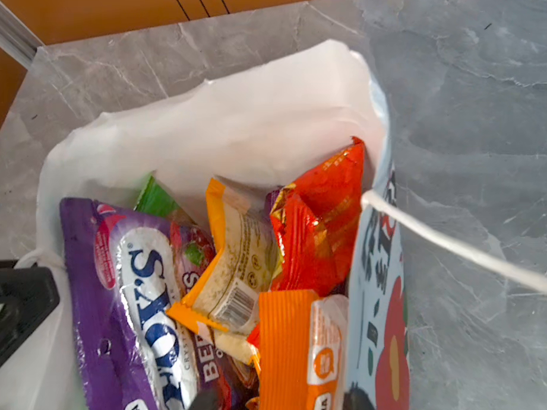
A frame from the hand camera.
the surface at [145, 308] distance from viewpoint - 19.4 centimeters.
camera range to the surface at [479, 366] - 33.0 centimeters.
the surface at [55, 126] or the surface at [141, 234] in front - The surface at [141, 234].
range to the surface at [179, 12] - 63.9 centimeters.
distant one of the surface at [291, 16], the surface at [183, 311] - The surface at [291, 16].
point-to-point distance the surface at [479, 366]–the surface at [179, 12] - 61.1 centimeters.
